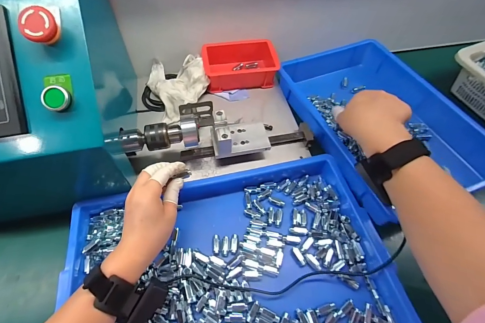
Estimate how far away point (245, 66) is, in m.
0.535
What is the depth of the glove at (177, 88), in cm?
54.8
